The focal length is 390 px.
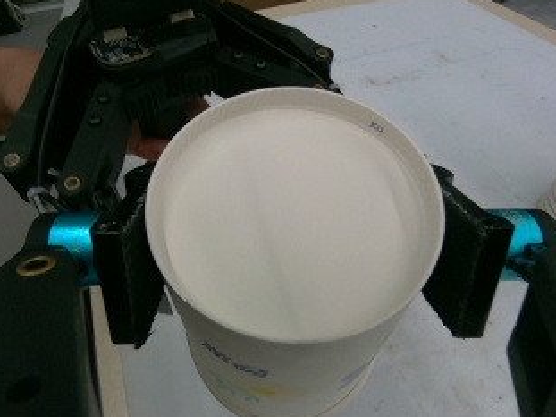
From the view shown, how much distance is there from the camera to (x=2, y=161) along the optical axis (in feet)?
0.391

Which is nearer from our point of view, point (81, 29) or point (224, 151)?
point (224, 151)

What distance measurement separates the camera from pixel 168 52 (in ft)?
0.492

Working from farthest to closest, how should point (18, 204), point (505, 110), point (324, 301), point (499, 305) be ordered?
point (18, 204)
point (505, 110)
point (499, 305)
point (324, 301)

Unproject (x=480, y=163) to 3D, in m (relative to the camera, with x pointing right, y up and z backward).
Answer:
(0.161, 0.036, -0.321)

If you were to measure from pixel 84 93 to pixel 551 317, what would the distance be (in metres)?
0.159

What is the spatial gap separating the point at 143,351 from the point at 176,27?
17.1 centimetres

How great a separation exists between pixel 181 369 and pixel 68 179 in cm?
13.4

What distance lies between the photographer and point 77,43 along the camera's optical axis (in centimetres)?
14.7

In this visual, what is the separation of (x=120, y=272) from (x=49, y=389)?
0.034 metres

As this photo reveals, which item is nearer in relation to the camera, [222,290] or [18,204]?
[222,290]

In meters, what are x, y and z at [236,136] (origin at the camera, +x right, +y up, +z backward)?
(-0.010, 0.017, -0.095)

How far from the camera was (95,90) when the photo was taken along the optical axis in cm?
14.1

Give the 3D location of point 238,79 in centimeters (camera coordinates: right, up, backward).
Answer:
(-1.6, 5.3, -15.9)

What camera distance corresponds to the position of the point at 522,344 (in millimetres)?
74

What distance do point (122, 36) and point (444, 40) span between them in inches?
16.66

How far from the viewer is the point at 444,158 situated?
326mm

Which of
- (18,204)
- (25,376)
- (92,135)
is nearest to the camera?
(25,376)

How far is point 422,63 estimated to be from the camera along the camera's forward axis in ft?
1.406

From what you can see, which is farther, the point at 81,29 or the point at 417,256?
the point at 81,29

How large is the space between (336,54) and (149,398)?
1.280 feet

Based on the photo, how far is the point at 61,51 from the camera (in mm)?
144

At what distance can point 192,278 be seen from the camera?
78 mm
